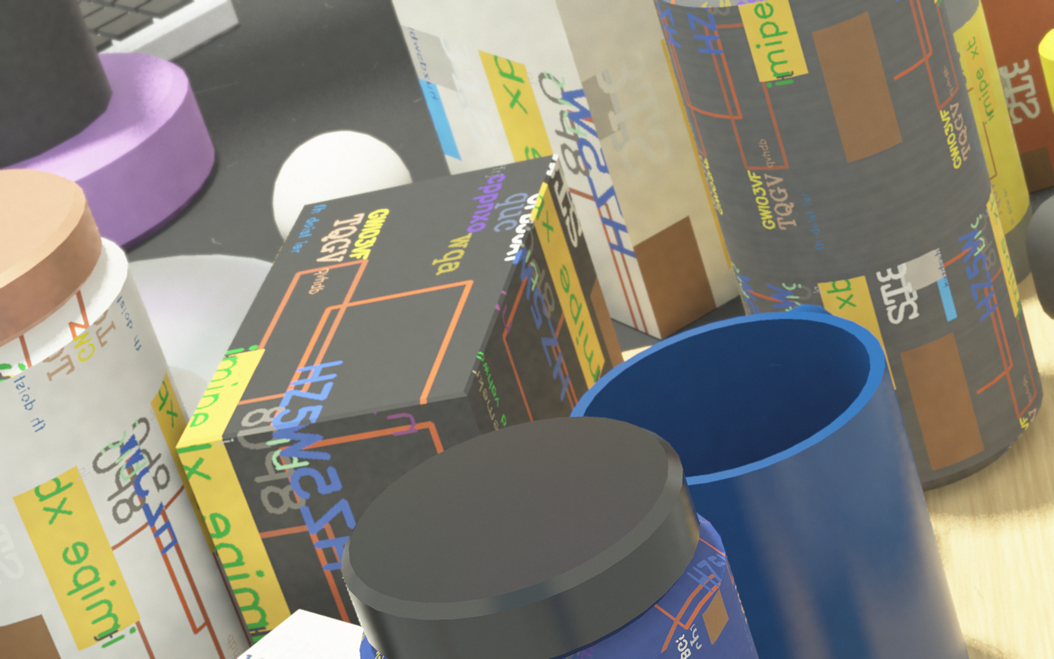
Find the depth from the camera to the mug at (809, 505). 586 mm
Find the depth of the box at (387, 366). 683 mm
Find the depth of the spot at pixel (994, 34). 810 mm
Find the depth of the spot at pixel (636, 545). 499 mm
